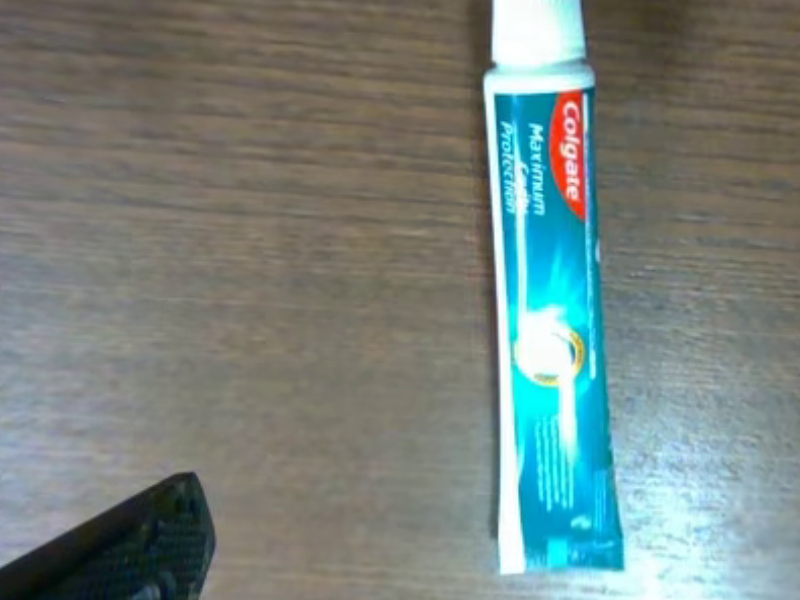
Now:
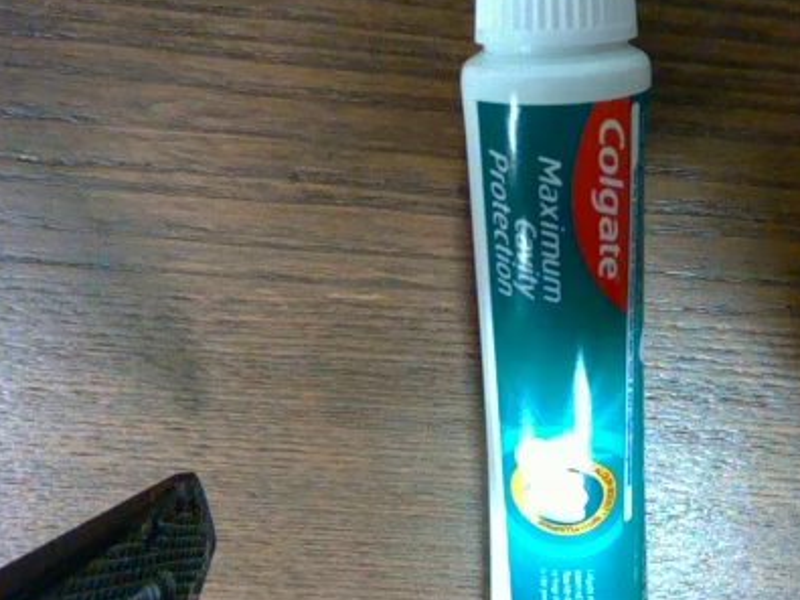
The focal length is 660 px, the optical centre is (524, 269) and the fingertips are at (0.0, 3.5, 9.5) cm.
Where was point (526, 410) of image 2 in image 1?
[523, 290]
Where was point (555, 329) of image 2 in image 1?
[542, 233]
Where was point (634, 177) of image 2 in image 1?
[586, 137]
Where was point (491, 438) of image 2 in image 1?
[500, 324]
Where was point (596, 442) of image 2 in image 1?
[570, 315]
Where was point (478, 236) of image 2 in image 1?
[494, 177]
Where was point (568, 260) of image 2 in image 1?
[548, 187]
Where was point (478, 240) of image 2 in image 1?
[494, 180]
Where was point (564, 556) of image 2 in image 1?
[551, 404]
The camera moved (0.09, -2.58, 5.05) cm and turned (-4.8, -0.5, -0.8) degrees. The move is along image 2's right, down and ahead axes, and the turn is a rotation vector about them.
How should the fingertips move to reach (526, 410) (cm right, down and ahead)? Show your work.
Same point in image 1: (523, 290)
Lens distortion: small
Without the rotation = (523, 290) rotated by (4.8, 0.5, 0.8) degrees = (529, 235)
Disparity in y = 235 - 410 = -175 px
Pixels from centre = 235 - 269 = -34 px
Depth = (focal length * move down - pixels from centre * move ahead) / disparity = (660 * (-2.58) - (-34) * 5.05) / (-175) = (-1702.8 - (-171.7)) / (-175) = -1531.1 / (-175) = 8.7 cm
Right of the camera = (x - centre x) * depth / focal length = (526 - 524) * 8.7 / 660 = 0.0 cm
Down from the camera = (y - centre y) * depth / focal length = (410 - 269) * 8.7 / 660 = 1.9 cm
Offset = (right, down, depth) - fingertips = (0.0, 1.9, 8.7) - (0.0, 3.5, 9.5) = (0.0, -1.6, -0.8) cm
Between the fingers? maybe
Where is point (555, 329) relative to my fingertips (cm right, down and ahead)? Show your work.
Same point in image 1: (542, 233)
Lens distortion: small
Without the rotation = (542, 233) rotated by (4.8, 0.5, 0.8) degrees = (549, 177)
Disparity in y = 177 - 329 = -152 px
Pixels from centre = 177 - 269 = -92 px
Depth = (focal length * move down - pixels from centre * move ahead) / disparity = (660 * (-2.58) - (-92) * 5.05) / (-152) = (-1702.8 - (-464.6)) / (-152) = -1238.2 / (-152) = 8.1 cm
Right of the camera = (x - centre x) * depth / focal length = (555 - 524) * 8.1 / 660 = 0.4 cm
Down from the camera = (y - centre y) * depth / focal length = (329 - 269) * 8.1 / 660 = 0.7 cm
Offset = (right, down, depth) - fingertips = (0.4, 0.7, 8.1) - (0.0, 3.5, 9.5) = (0.4, -2.8, -1.4) cm
Between the fingers? no
